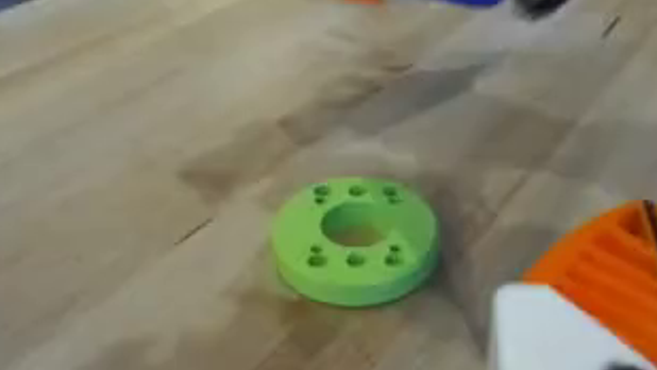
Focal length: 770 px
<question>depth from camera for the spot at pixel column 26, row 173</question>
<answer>494mm</answer>
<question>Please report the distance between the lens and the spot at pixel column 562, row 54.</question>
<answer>606mm</answer>
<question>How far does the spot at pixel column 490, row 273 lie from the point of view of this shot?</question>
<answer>407mm</answer>
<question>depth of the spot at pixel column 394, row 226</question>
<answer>411mm</answer>
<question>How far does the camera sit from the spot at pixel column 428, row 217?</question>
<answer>415mm</answer>
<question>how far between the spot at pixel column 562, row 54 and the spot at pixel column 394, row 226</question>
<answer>279mm</answer>
